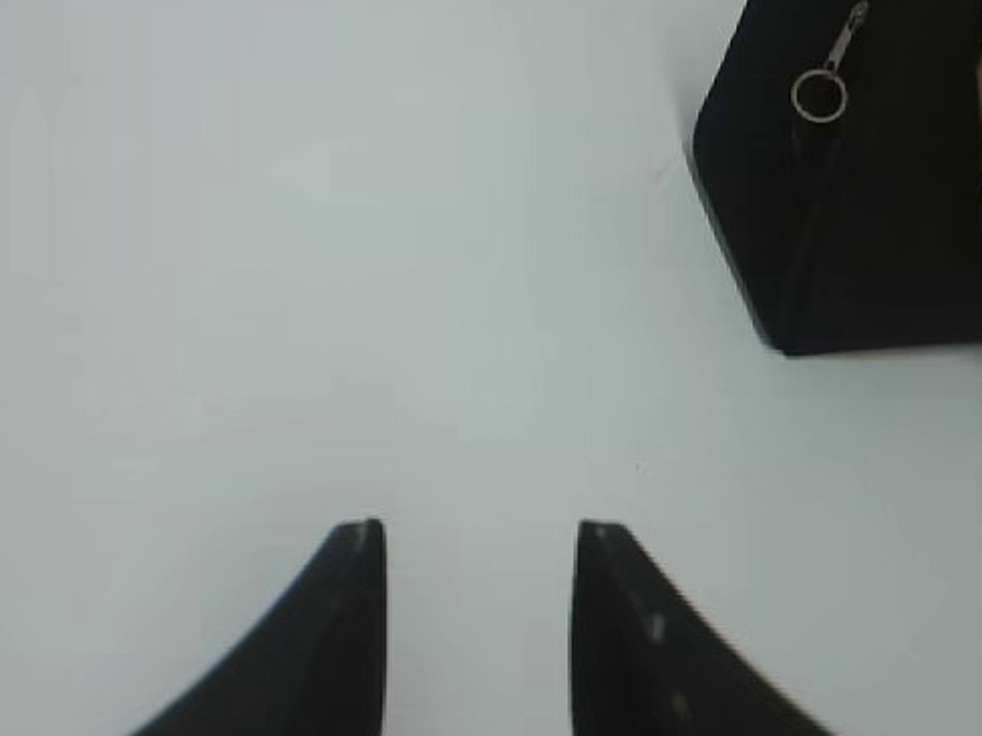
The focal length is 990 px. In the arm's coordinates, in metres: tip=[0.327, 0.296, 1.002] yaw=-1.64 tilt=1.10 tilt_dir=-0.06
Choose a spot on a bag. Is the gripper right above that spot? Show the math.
Bag: pixel (912, 145)
Spot straight below the gripper: below the picture
Error right in the picture ≈ 0.165 m
Error up in the picture ≈ 0.252 m
Picture right, in the arm's axes = (cos(yaw), sin(yaw)) = (cos(-1.64), sin(-1.64)) = (-0.069, -0.998)
Picture up, in the arm's axes = (-sin(yaw), cos(yaw)) = (0.998, -0.069)
Move = error right · picture right + error up · picture up = 0.165 · (-0.069, -0.998) + 0.252 · (0.998, -0.069) = (0.240, -0.182) m
Target = tip + move = (0.327, 0.296) + (0.240, -0.182) = (0.567, 0.114) m
Distance to move = √(0.240² + (-0.182)²) = 0.301 m
Lined up (within 0.02 m)? 0.301 ≥ 0.02, so no
